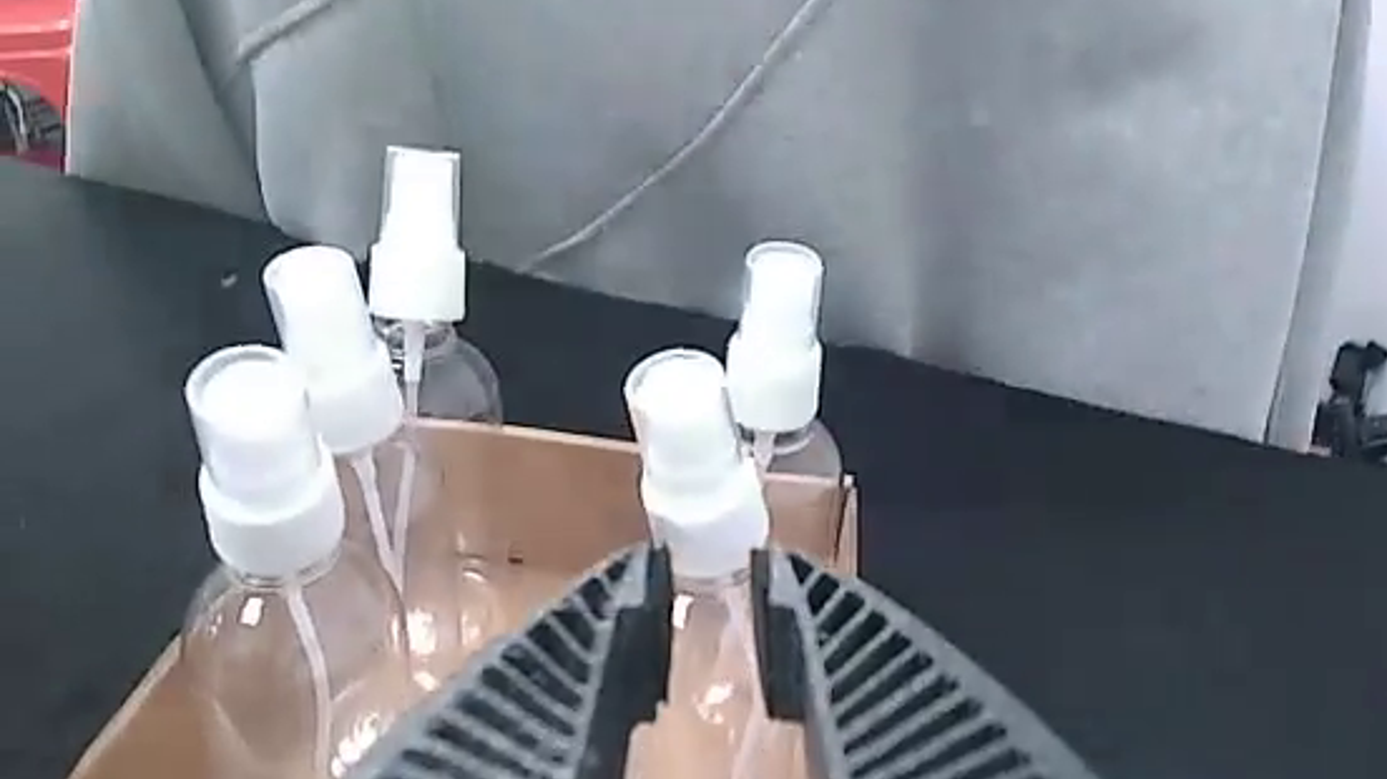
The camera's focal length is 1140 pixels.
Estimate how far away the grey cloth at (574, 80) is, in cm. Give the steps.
True size ≈ 54.5 cm
Endpoints: (83, 20), (1345, 174)
Size in the image = √((1345 − 83)² + (174 − 20)²) = 1271 px
Depth = focal length × true size / size in the image = 1140 × 54.5 / 1271 = 48.9 cm
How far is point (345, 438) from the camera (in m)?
0.251
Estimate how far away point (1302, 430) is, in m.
0.510
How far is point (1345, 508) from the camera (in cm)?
42.1
